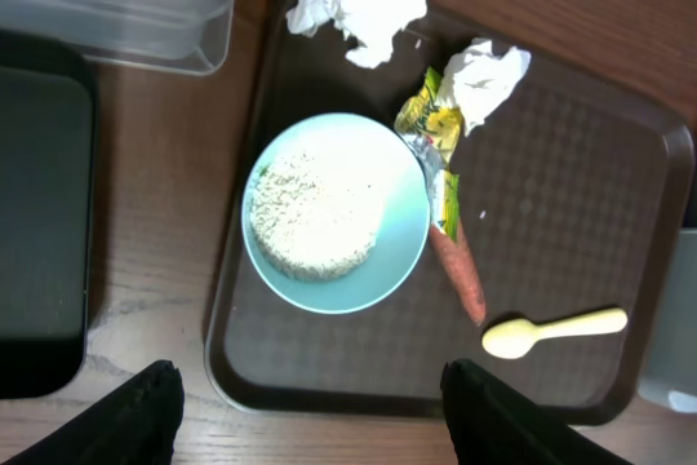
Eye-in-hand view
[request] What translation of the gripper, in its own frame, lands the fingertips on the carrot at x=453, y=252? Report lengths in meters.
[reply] right by 0.106 m, down by 0.074 m, forward by 0.198 m
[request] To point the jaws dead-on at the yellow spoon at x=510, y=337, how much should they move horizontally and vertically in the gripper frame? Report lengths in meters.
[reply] right by 0.169 m, down by 0.159 m
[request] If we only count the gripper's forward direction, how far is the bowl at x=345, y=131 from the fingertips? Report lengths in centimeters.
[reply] about 19.0 cm
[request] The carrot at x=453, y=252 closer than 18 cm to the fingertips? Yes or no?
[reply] no
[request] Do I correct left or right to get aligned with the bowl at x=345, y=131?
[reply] right
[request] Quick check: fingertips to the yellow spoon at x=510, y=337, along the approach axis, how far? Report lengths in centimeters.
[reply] about 20.4 cm
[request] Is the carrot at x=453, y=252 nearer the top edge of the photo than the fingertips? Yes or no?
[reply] yes
